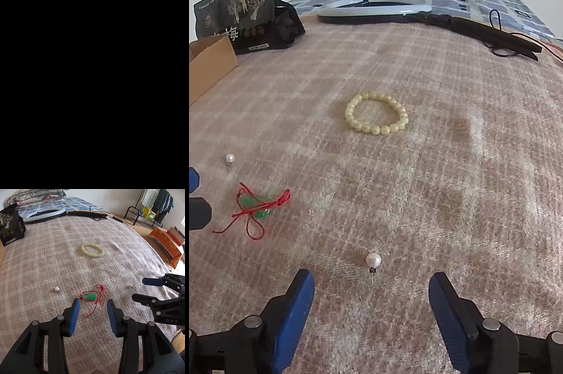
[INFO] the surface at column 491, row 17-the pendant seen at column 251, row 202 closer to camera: the pendant seen at column 251, row 202
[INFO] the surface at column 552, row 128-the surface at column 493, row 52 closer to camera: the surface at column 552, row 128
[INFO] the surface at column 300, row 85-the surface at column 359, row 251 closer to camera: the surface at column 359, row 251
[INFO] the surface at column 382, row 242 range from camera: 15.2 cm
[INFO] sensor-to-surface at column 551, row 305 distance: 11.5 cm
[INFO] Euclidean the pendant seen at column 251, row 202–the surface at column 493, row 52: 39.2 cm
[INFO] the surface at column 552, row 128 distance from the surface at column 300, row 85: 28.6 cm
